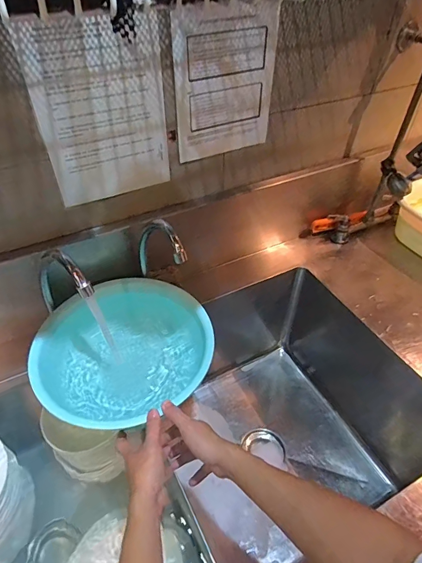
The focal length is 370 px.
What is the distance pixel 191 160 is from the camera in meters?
0.772

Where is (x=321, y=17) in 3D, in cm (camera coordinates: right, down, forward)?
(21.1, -50.4, 70.9)

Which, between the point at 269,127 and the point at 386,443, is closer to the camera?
the point at 269,127

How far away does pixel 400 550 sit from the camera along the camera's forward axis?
1.097ft

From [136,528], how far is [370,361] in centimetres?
78.0

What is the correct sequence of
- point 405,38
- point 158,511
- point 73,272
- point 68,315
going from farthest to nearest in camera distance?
point 405,38
point 68,315
point 73,272
point 158,511

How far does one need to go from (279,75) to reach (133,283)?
1.715ft

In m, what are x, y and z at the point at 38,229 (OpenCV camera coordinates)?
(-0.330, -0.100, 0.710)

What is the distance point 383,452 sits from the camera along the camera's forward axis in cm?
101.7

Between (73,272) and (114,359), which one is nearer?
(73,272)

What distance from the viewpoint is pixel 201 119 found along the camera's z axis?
724 millimetres

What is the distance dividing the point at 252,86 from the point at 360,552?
29.43 inches

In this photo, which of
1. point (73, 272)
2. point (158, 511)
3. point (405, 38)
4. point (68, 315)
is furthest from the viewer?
point (405, 38)

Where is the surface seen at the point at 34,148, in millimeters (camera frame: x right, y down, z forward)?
(-295, -221, 619)

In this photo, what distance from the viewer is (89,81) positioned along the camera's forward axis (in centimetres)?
59.1

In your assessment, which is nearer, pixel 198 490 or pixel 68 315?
pixel 68 315

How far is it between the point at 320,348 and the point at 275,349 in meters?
0.155

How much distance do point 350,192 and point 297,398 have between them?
0.624m

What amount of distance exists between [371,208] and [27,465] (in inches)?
43.41

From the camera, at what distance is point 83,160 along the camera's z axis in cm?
66.6

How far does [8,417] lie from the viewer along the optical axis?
865 mm

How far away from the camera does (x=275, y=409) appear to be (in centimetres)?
109.0

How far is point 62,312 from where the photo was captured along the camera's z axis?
2.425 feet
